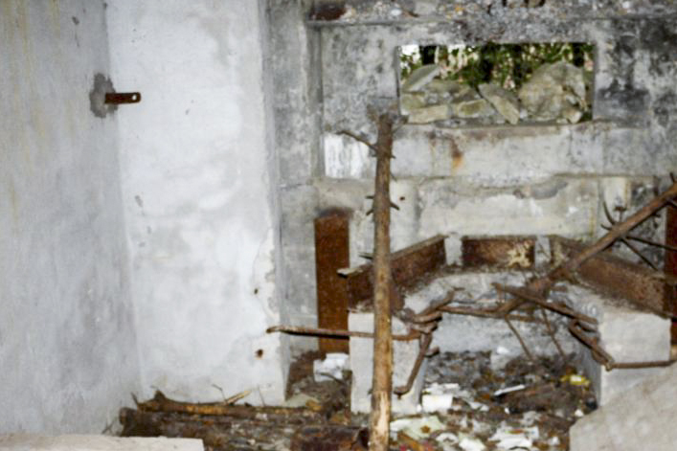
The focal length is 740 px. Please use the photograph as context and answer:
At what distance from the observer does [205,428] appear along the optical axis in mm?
5105

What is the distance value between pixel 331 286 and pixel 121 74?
2.04 meters

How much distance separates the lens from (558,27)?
17.0 feet

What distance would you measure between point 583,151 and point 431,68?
1.56m

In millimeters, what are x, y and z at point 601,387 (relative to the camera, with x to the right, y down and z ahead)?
(1767, 1084, 4794)

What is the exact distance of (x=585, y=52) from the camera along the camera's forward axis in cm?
805

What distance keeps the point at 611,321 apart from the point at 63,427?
3398mm

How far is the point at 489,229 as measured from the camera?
5524 mm

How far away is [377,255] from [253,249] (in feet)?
3.23

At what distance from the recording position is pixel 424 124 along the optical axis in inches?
220

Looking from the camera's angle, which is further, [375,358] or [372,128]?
[372,128]

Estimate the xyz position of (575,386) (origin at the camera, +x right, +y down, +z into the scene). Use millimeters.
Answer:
(1723, 1165, 5198)

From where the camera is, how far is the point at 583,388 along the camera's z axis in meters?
5.16

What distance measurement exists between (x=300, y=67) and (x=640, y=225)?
270 cm

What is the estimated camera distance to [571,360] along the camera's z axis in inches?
219

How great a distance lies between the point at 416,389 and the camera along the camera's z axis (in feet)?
16.8

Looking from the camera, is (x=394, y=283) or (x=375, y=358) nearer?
(x=375, y=358)

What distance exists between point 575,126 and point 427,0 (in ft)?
4.61

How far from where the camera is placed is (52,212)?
4341mm

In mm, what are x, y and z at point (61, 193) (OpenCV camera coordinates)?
(-1588, -176, 4469)

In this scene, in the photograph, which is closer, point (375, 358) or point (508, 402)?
point (375, 358)
